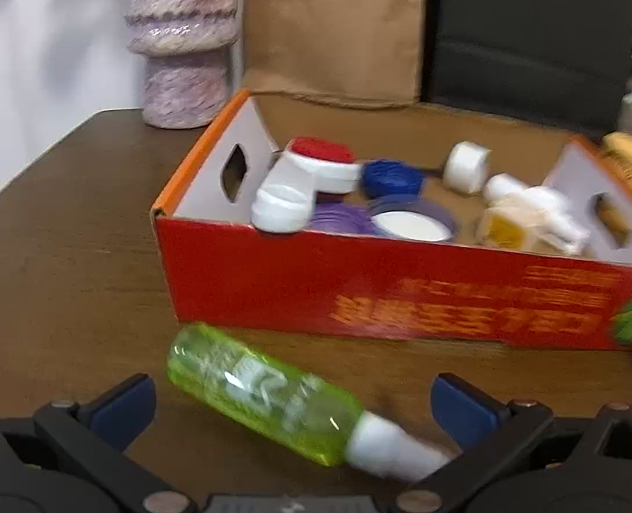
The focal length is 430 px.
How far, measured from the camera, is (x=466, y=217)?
0.35 metres

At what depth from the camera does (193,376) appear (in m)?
0.18

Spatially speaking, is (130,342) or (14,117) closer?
(130,342)

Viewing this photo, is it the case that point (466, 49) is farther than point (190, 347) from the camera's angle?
Yes

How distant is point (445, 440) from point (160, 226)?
0.550ft

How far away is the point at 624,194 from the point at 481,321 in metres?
0.20

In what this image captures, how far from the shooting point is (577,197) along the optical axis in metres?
0.35

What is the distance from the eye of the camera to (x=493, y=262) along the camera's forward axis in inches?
7.62

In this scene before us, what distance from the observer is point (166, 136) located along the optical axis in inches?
18.13

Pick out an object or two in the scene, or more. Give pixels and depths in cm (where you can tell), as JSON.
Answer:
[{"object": "brown paper bag", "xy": [332, 7], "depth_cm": 43.0}, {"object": "black bag", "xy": [529, 7], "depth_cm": 37.2}, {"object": "green clear bottle", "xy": [266, 393]}, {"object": "red cardboard box", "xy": [390, 299], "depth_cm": 21.3}]

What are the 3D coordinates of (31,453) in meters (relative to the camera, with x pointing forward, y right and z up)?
(0.074, -0.064, -0.044)

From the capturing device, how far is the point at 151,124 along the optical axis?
486 millimetres

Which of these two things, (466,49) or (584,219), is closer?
(584,219)

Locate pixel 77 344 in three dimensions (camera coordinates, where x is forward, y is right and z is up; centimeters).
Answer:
(21.4, -13.4, -4.9)

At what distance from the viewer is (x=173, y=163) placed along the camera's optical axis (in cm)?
40.5

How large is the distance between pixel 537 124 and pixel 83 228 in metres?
0.48

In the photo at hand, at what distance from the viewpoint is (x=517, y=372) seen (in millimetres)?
219

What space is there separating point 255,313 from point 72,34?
55.9 cm
